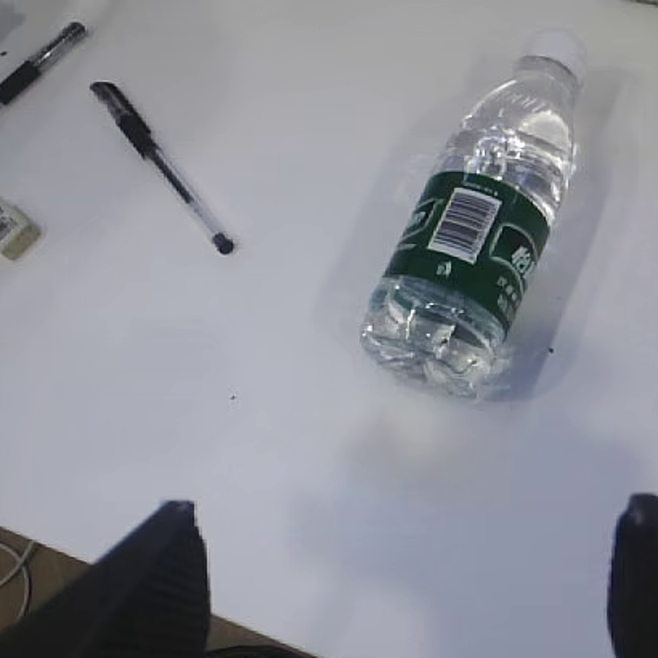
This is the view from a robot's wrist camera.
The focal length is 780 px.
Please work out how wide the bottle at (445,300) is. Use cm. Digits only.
5.7
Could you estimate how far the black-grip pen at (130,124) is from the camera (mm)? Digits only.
453
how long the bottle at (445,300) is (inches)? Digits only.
7.0
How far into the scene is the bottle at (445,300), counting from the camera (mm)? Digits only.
318
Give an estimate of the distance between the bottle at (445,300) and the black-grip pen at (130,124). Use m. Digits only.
0.247
